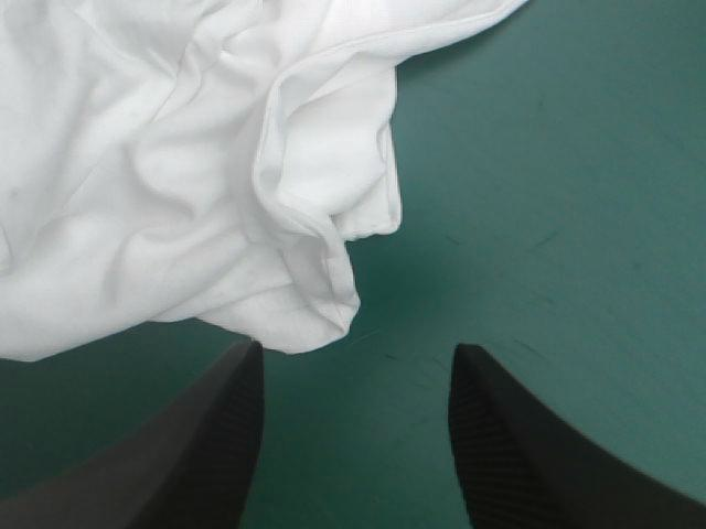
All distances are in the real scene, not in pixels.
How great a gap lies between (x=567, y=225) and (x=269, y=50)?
13.5 cm

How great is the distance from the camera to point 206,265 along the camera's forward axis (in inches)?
8.23

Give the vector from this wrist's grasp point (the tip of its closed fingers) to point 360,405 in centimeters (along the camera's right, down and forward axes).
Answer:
(0.2, 3.6, 10.2)

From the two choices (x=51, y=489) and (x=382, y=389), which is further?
(x=382, y=389)

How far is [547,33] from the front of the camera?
0.718ft

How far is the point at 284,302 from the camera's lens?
22.0 centimetres

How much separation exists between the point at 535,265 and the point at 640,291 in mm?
43

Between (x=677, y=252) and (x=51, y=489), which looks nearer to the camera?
(x=51, y=489)

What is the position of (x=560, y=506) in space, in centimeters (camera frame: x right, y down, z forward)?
(2.4, 3.1, 6.4)

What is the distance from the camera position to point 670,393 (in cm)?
22.2

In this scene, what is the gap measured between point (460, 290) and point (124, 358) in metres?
0.140

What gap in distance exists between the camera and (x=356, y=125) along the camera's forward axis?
0.213m

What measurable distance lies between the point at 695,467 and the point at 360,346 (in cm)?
14.5

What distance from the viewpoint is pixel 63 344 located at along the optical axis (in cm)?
20.7

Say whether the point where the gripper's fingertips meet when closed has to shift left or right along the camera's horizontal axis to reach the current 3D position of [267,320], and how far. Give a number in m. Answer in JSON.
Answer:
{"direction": "left", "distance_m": 0.035}

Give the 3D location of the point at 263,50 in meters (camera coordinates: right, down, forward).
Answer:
(-0.033, -0.071, 0.204)

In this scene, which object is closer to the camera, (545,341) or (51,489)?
(51,489)

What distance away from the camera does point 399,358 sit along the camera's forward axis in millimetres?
223

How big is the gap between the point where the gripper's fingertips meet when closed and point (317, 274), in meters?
0.095

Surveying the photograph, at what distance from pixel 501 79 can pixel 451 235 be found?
65 millimetres

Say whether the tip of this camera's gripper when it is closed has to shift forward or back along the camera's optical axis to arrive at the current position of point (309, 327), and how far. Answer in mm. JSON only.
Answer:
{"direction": "forward", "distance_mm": 97}

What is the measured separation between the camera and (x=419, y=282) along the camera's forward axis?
0.222 m

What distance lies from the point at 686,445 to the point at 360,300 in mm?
145

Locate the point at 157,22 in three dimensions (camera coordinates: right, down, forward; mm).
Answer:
(-74, -82, 208)

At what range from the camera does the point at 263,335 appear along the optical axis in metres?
0.219
